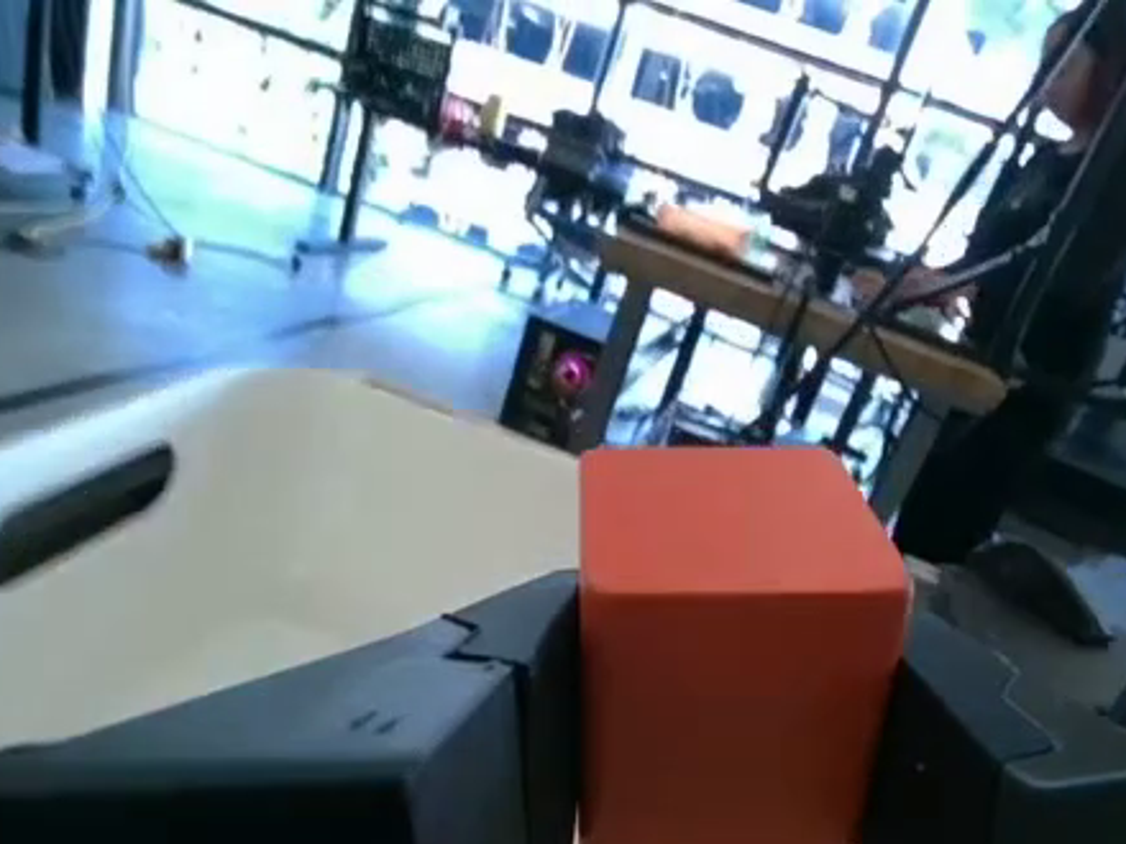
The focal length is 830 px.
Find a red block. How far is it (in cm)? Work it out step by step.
Position in the image: (735, 650)
Edges: (582, 680), (889, 690)
Size in the image = sqrt((889 - 582)**2 + (690 - 680)**2) = 307 px
True size ~ 3.0 cm
Depth = focal length * true size / size in the image = 830 * 3.0 / 307 = 8.1 cm
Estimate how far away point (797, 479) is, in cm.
9.3
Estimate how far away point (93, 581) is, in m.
0.181
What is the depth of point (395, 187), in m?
4.275
